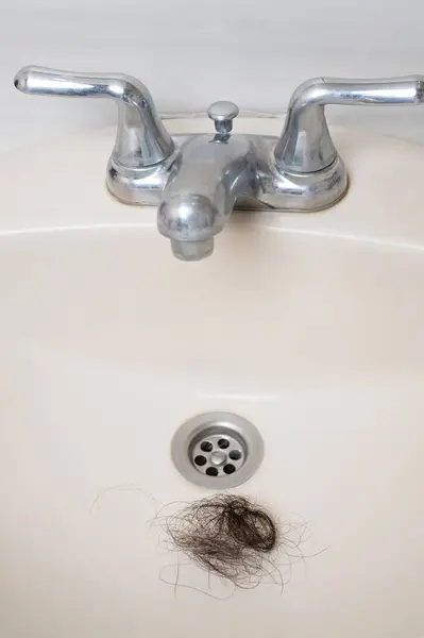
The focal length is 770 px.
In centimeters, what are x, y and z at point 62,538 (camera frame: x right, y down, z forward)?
(-9, 14, 48)

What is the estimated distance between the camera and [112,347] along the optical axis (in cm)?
54

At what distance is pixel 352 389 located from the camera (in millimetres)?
527

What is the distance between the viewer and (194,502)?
0.51 metres

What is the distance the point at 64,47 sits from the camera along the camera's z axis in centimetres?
53

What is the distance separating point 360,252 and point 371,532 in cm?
17

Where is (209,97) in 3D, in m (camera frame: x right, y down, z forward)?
(0.00, -0.16, 0.54)

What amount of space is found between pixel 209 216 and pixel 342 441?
0.20 meters

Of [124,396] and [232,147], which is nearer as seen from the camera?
[232,147]

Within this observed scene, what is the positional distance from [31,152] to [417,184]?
257 millimetres

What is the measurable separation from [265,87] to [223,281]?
0.46ft

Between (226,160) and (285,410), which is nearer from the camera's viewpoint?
(226,160)

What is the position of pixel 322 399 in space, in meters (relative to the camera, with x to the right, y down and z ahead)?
(0.08, 0.06, 0.53)

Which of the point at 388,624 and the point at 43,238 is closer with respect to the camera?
the point at 388,624

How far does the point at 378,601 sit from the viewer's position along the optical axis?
43 cm

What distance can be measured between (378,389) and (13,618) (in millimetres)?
268

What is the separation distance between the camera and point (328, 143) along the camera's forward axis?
457mm

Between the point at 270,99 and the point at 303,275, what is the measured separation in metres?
0.14

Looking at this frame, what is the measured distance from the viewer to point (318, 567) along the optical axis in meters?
0.46

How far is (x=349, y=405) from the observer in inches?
20.7

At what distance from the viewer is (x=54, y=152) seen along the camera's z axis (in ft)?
1.72
